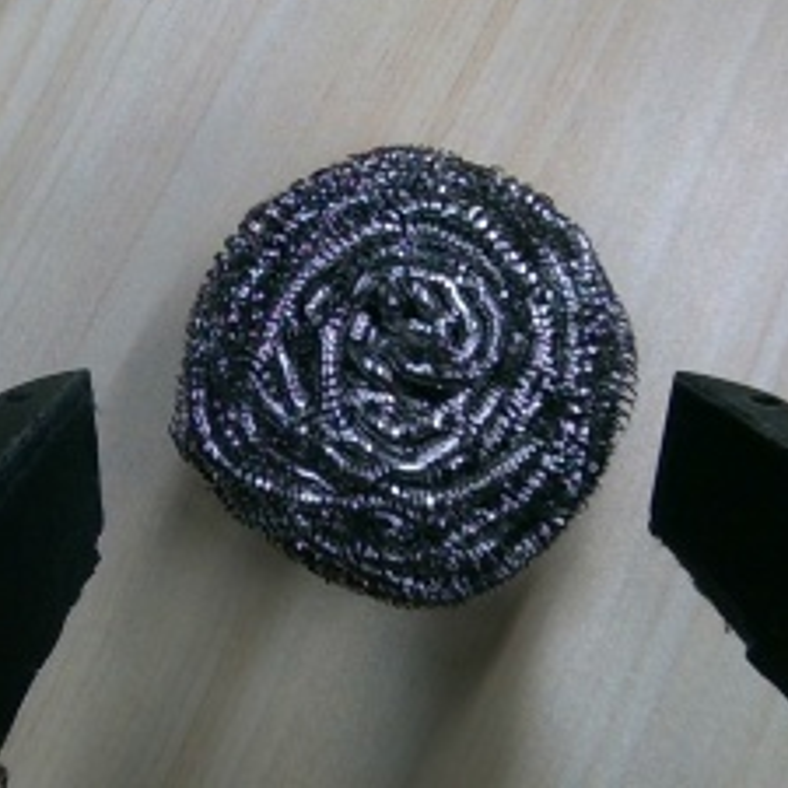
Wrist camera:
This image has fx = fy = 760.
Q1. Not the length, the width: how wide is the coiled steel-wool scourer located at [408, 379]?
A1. Roughly 2.1 inches.

